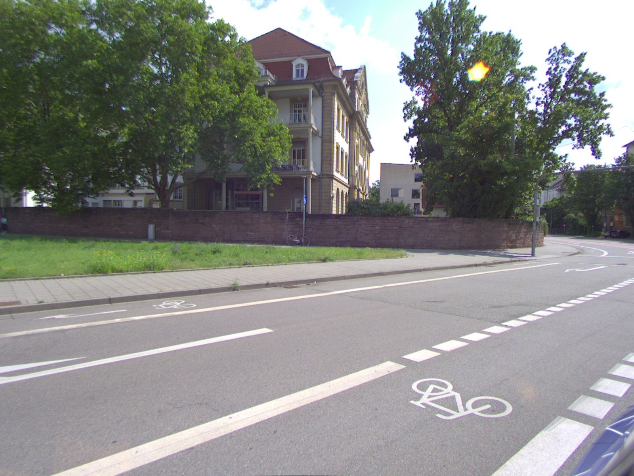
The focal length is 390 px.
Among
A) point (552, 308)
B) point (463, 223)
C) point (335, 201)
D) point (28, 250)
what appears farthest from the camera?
point (335, 201)

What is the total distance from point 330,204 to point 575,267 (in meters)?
24.8

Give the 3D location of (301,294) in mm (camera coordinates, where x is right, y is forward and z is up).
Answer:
(-369, 9359, -1300)

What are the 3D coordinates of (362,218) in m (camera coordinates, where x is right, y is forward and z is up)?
(3.16, 27.69, 1.30)

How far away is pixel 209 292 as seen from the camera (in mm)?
9465

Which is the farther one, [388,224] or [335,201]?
[335,201]

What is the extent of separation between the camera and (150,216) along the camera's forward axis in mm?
29840

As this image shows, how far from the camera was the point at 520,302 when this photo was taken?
8.75 metres

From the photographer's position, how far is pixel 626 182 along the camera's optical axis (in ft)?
234

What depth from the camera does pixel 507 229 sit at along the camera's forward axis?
32.1m

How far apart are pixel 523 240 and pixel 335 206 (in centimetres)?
1745

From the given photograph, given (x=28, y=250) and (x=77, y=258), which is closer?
(x=77, y=258)

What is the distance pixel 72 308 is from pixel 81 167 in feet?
71.4

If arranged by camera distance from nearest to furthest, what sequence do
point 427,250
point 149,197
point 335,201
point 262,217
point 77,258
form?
point 77,258
point 427,250
point 262,217
point 335,201
point 149,197

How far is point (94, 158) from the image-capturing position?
26.4 meters

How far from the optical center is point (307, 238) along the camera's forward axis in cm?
2757

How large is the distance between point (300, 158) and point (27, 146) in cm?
2210

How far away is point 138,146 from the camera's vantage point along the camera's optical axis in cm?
2739

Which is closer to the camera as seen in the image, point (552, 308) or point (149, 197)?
point (552, 308)

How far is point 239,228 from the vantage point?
92.3 ft

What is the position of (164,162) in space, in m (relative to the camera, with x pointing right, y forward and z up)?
(-9.91, 25.19, 4.73)

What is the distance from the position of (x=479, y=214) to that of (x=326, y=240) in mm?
12111

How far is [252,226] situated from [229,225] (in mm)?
1709
